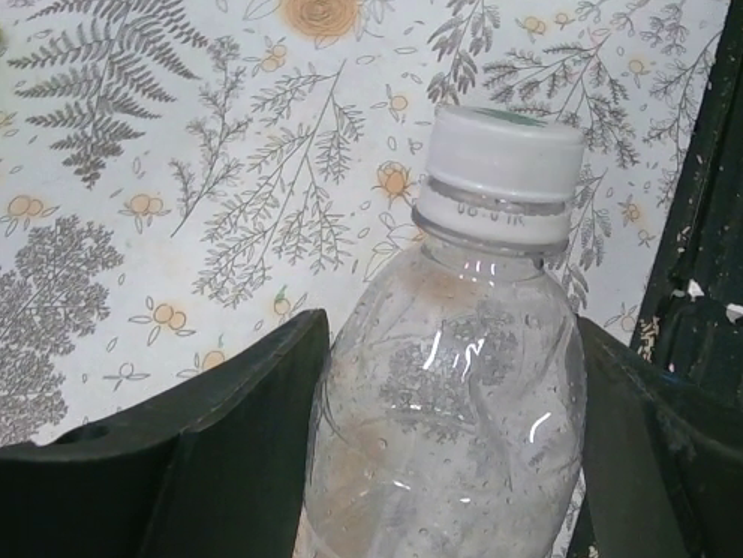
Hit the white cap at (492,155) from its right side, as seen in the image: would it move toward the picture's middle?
Yes
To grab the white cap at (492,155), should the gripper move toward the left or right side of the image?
Right
